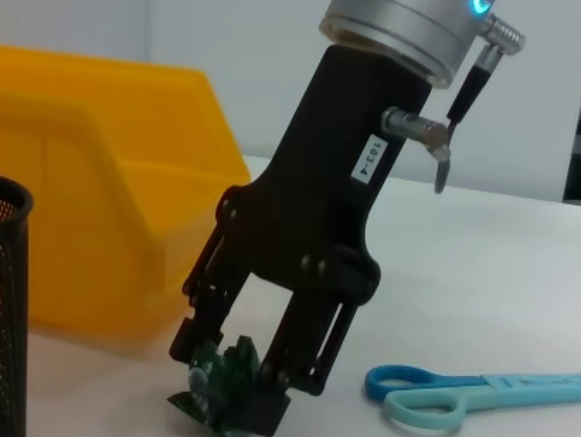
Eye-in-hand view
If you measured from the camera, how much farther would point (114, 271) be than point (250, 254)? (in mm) About 69 millimeters.
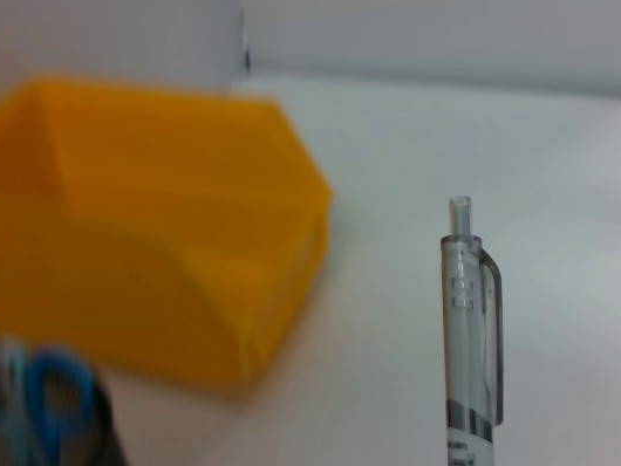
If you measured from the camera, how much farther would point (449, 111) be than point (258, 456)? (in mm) About 317 millimeters.
